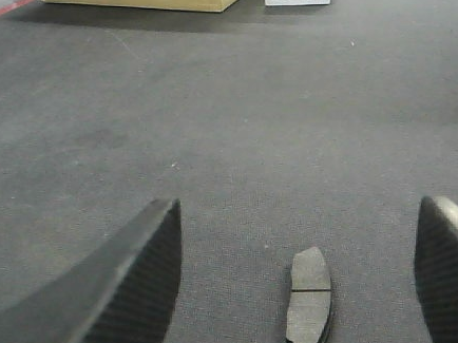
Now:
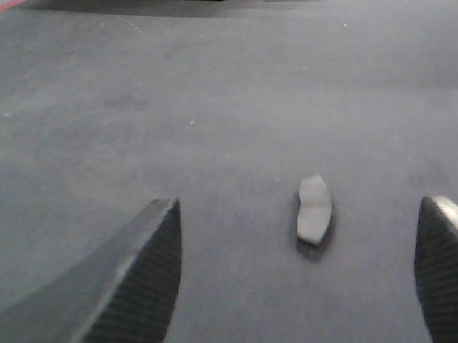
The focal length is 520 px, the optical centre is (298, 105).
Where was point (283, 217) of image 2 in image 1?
[271, 303]
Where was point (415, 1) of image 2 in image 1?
[430, 16]
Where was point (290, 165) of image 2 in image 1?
[283, 227]
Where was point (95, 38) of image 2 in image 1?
[78, 56]
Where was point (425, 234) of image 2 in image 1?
on the gripper
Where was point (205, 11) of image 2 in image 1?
[200, 25]
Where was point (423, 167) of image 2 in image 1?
hidden
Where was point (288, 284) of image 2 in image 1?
out of view
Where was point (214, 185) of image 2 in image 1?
[192, 253]
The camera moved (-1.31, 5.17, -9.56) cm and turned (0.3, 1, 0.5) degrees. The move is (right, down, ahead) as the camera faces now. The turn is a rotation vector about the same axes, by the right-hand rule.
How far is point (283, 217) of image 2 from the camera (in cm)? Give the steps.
Match in image 1: (271, 303)
Lens distortion: small
With the camera's turn undone = (271, 303) rotated by (-0.3, -1, -0.5) degrees = (264, 307)
Shift in y = 307 − 217 = 90 px
Pixels from centre = 307 − 105 = 202 px
Depth = (focal length × move down − pixels from centre × move ahead) ÷ shift = (520 × 5.17 − 202 × (-9.56)) ÷ 90 = (2688.4 − (-1931.12)) ÷ 90 = 4619.52 ÷ 90 = 51.3 cm
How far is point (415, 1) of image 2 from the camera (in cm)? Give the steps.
Match in image 1: (430, 16)
Lens distortion: small
With the camera's turn undone = (430, 16) rotated by (-0.3, -1, -0.5) degrees = (420, 18)
Shift in y = 18 − 1 = 17 px
Pixels from centre = 18 − 105 = -87 px
Depth = (focal length × move down − pixels from centre × move ahead) ÷ shift = (520 × 5.17 − (-87) × (-9.56)) ÷ 17 = (2688.4 − 831.72) ÷ 17 = 1856.68 ÷ 17 = 109.2 cm
